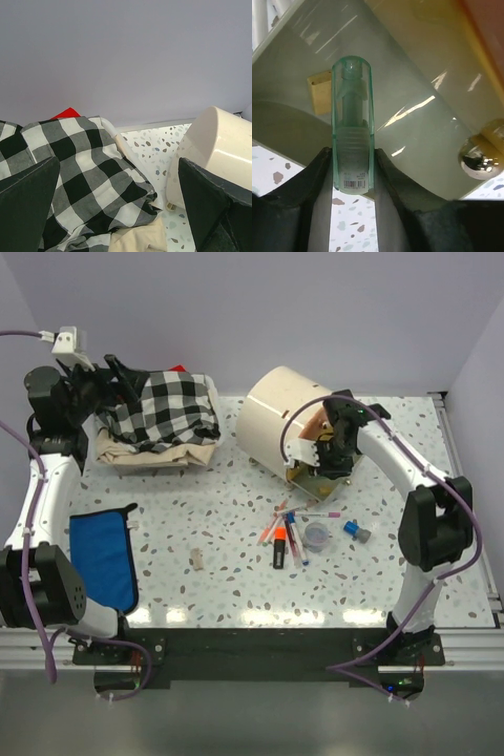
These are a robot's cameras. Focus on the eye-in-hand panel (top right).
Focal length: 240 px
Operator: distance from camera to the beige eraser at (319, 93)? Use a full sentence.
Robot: Measured from the camera, the beige eraser at (319, 93) is 180mm away.
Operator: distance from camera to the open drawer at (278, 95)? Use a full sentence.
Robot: Measured from the camera, the open drawer at (278, 95) is 176mm away.
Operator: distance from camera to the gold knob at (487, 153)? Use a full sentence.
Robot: Measured from the camera, the gold knob at (487, 153) is 122mm away.
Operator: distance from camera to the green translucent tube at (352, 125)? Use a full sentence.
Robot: Measured from the camera, the green translucent tube at (352, 125) is 124mm away.
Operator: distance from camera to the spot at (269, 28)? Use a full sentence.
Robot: Measured from the camera, the spot at (269, 28) is 182mm away.
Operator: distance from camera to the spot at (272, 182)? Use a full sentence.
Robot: Measured from the camera, the spot at (272, 182) is 280mm away.
